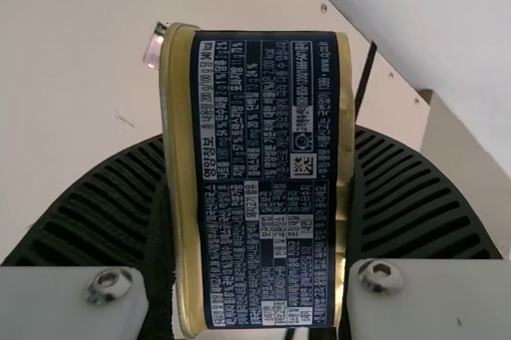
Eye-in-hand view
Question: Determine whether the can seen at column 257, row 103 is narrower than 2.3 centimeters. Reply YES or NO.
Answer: NO

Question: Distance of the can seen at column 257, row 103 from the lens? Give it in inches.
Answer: 3.8 inches

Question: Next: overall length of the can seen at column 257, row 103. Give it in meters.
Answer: 0.082 meters

